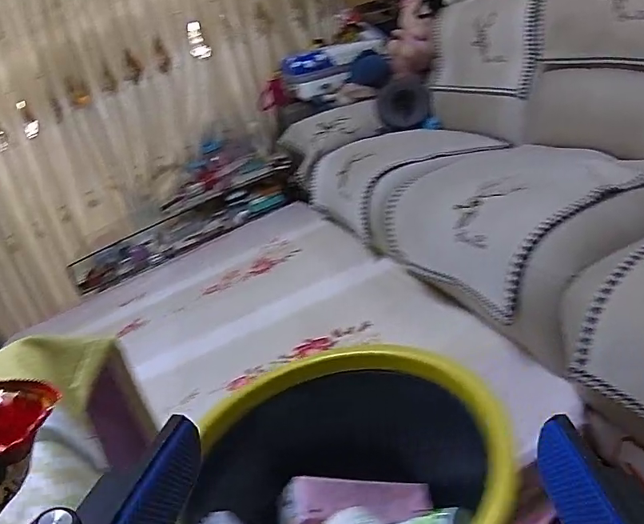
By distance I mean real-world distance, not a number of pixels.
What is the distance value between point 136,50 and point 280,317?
6.176 feet

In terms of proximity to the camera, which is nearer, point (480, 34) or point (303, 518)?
point (303, 518)

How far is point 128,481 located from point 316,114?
2.162 meters

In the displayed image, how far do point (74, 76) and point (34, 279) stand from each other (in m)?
1.175

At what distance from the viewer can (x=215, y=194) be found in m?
2.492

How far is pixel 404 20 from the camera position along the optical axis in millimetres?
2115

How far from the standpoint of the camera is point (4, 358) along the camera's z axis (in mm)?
421

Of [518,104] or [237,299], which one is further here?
[237,299]

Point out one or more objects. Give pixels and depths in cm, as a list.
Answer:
- round yellow-rimmed bin [501,475]: 22.5 cm

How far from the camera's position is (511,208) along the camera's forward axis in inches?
37.35

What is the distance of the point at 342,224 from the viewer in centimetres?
193.2

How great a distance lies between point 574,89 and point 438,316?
780 mm

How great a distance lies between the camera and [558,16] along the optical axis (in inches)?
48.82

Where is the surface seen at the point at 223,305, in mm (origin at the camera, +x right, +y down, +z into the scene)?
(-343, 146, 1675)

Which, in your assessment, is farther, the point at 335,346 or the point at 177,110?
the point at 177,110

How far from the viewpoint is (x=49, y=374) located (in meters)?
0.416

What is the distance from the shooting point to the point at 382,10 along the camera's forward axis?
87.95 inches

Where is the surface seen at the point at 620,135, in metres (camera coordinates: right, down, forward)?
(0.764, -0.344, 1.076)
